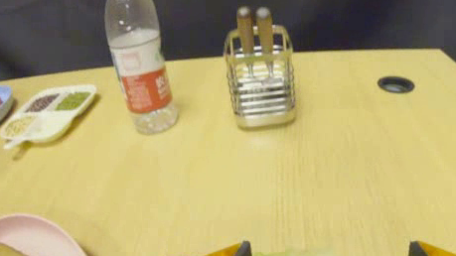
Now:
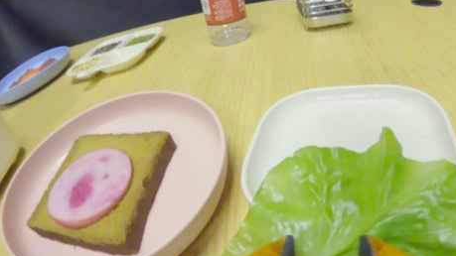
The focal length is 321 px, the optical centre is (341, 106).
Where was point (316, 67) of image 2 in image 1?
[226, 195]
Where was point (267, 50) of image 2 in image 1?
[185, 149]
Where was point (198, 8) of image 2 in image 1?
hidden
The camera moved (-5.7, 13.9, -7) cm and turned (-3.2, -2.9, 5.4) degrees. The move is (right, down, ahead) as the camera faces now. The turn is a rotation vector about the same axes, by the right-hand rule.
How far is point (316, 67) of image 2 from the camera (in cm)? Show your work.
Match in image 1: (226, 195)
Lens distortion: too large to triangulate
Depth ≈ 35.7 cm
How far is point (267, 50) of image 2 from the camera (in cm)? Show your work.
Match in image 1: (185, 149)
Lens distortion: too large to triangulate
Depth ≈ 41.3 cm
